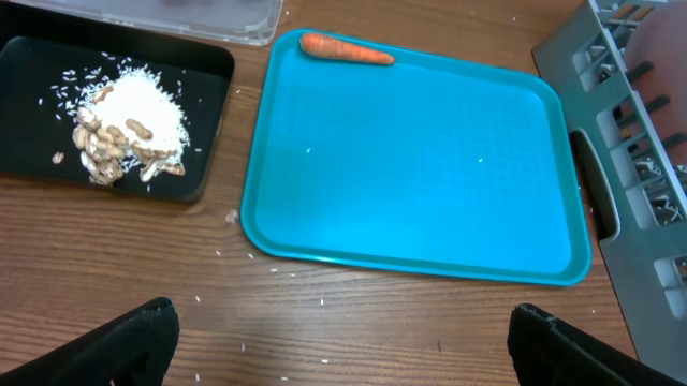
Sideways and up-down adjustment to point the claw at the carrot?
1.0 in to the left, then 1.8 in up
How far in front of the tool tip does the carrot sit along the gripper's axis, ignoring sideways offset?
Around 16.0 in
